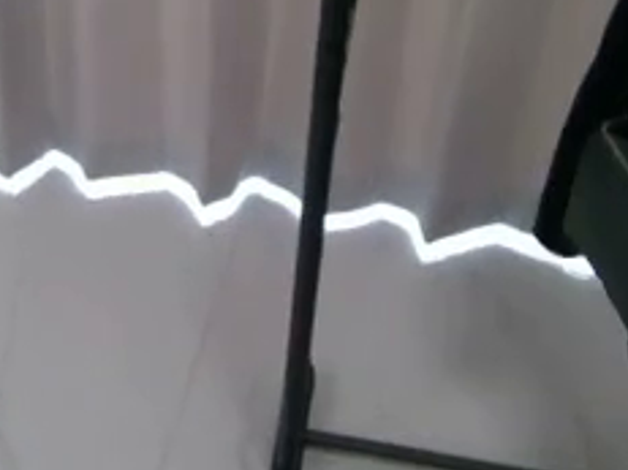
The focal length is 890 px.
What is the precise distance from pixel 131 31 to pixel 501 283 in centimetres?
66.2

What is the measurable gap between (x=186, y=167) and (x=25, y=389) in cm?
43.4

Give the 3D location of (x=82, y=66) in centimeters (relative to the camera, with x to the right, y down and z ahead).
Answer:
(-35.2, -25.7, 130.2)

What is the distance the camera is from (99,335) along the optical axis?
1.190m

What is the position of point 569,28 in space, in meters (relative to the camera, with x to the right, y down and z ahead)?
(0.340, -0.282, 1.252)

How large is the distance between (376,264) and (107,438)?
0.497 meters

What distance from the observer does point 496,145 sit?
133.6 centimetres

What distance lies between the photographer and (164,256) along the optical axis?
1318 millimetres

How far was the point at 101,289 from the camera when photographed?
1255 millimetres

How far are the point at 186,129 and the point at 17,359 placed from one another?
0.426 metres

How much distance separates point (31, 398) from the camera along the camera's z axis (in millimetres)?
1094

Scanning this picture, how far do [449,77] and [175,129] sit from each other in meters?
0.407

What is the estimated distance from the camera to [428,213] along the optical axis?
135.6cm

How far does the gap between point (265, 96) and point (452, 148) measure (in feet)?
0.941

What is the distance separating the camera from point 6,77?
1.299 metres

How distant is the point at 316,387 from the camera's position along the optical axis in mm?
1182

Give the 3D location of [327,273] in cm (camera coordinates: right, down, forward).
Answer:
(1.5, 5.6, 134.7)

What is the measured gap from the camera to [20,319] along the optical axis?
1.186m
